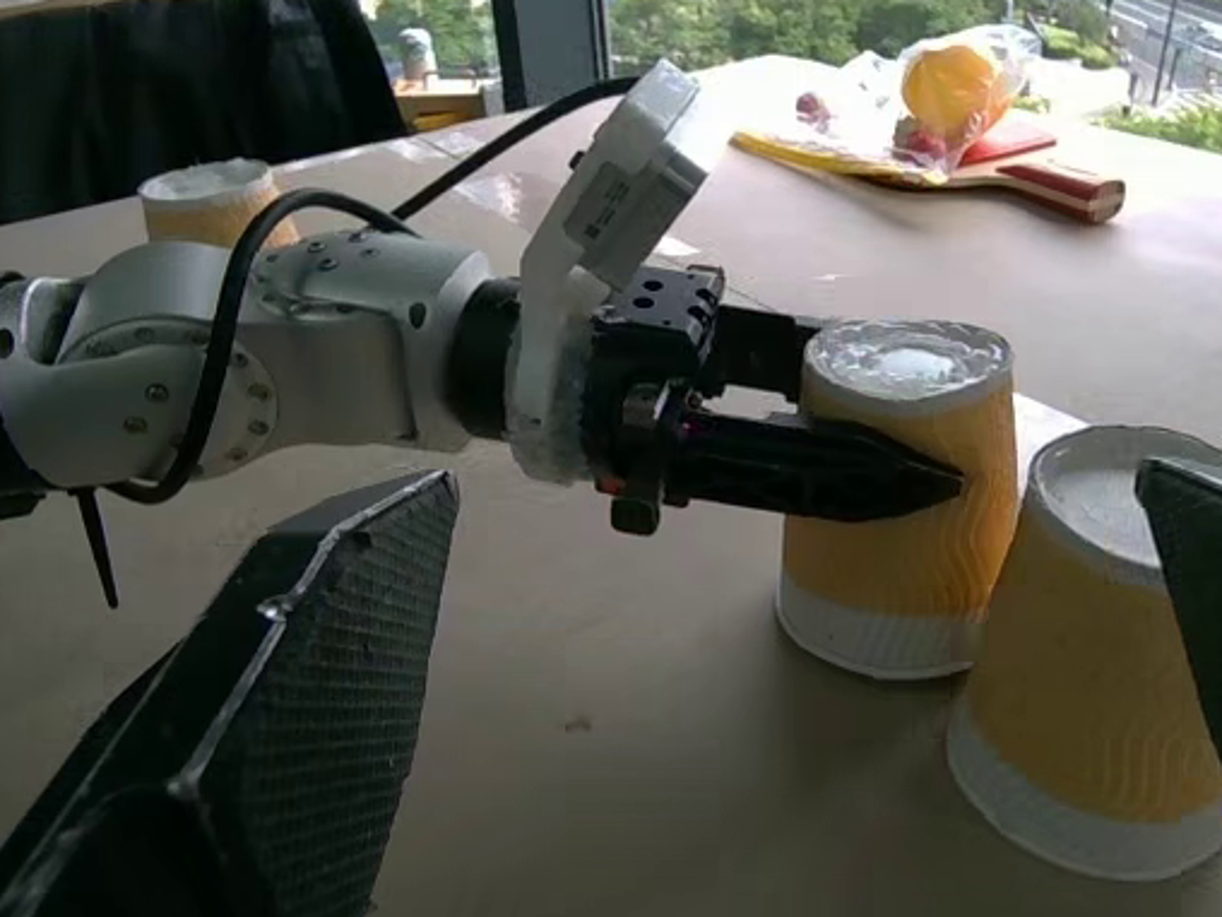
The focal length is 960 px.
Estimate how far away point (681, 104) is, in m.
0.226
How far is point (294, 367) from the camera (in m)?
0.255
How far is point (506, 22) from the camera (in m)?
1.348
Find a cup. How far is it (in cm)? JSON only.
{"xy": [1081, 742], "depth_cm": 21.1}
